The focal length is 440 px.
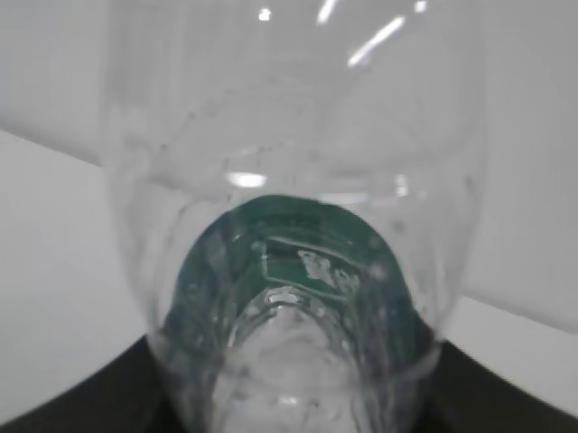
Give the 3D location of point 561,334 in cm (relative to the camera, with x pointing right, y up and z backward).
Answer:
(27.5, -13.7, -45.5)

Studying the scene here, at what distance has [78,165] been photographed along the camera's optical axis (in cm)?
52.3

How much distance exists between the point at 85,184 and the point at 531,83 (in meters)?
0.456

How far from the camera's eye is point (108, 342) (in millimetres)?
314

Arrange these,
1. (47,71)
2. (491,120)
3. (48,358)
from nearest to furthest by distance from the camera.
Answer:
(48,358) → (491,120) → (47,71)

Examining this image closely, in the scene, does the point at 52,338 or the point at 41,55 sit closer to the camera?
the point at 52,338

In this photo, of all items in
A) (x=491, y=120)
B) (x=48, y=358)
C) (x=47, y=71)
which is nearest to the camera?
(x=48, y=358)

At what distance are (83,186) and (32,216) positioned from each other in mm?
77

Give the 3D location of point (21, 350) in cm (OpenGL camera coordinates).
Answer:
(-17.6, -9.8, -29.2)

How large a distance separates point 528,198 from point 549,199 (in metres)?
0.018

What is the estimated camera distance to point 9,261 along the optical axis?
0.359 meters

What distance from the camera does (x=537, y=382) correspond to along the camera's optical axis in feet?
1.249

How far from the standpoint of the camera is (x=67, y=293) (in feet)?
1.130

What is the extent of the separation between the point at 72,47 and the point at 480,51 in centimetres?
42.9

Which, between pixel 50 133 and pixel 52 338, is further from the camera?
pixel 50 133

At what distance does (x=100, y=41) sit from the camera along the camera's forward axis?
490 millimetres

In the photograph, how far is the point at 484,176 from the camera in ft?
1.435

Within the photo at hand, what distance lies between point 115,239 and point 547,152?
16.16 inches

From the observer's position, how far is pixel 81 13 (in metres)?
0.483

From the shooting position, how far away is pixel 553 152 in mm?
411

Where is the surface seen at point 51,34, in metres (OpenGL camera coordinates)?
(-0.269, 0.187, -0.504)

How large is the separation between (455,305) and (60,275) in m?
0.370

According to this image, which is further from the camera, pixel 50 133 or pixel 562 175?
pixel 50 133
